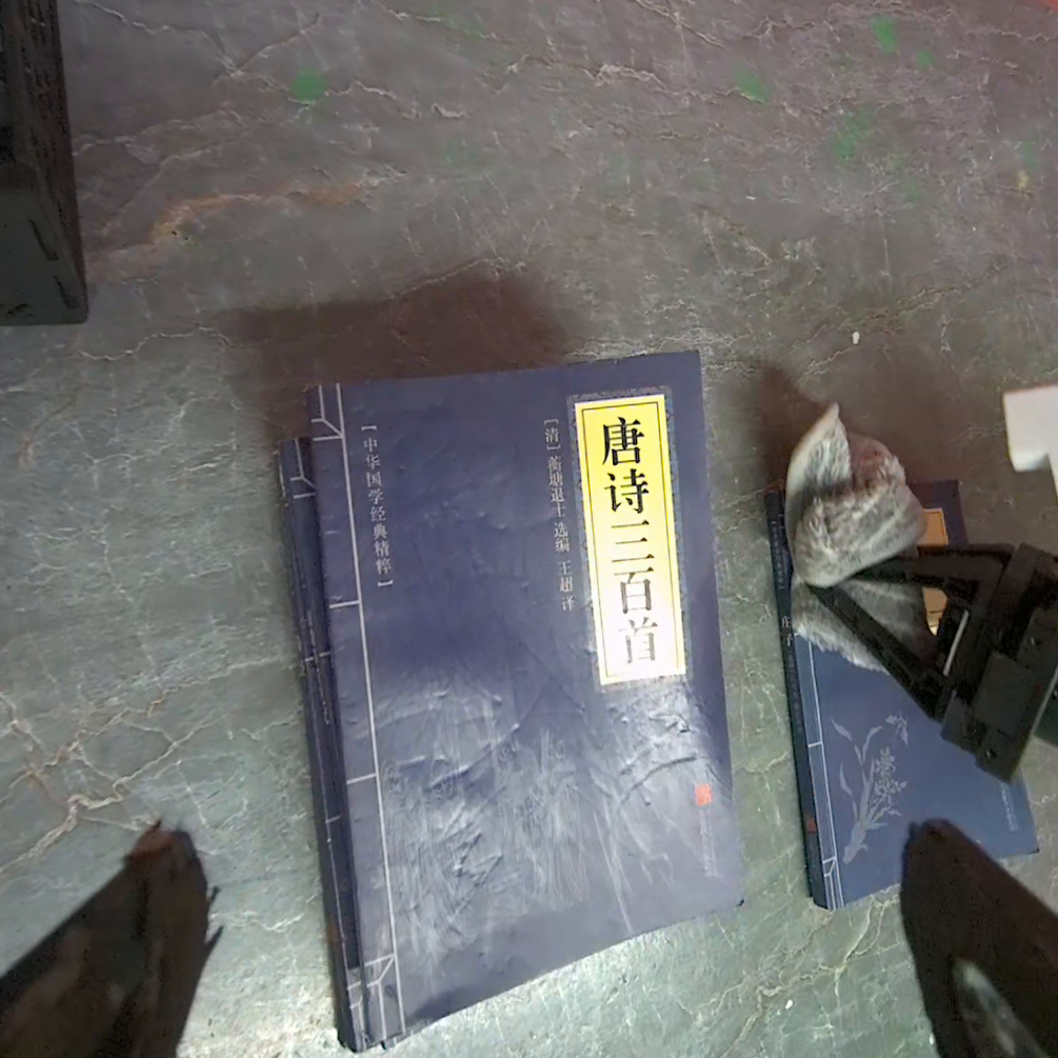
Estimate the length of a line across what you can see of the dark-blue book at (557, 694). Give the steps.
Physical size: about 12.9 cm
Edges: (334, 715), (723, 679)
Apparent size = sqrt((723 - 334)^2 + (715 - 679)^2) = 391 px
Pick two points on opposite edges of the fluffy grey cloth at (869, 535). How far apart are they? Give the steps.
Physical size: about 5.9 cm
Edges: (791, 541), (922, 532)
Apparent size = sqrt((922 - 791)^2 + (541 - 532)^2) = 131 px
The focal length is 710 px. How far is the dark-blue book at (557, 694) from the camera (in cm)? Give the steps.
Depth = focal length * physical size / apparent size = 710 * 12.9 / 391 = 23.4 cm
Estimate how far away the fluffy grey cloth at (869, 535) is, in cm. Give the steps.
Depth = focal length * physical size / apparent size = 710 * 5.9 / 131 = 32.0 cm
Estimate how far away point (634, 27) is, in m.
0.369
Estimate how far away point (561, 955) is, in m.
0.230
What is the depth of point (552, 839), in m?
0.233
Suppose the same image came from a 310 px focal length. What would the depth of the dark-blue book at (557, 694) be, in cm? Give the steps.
Depth = focal length * physical size / apparent size = 310 * 12.9 / 391 = 10.2 cm
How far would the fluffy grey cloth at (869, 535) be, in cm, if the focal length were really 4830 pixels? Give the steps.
Depth = focal length * physical size / apparent size = 4830 * 5.9 / 131 = 217.5 cm
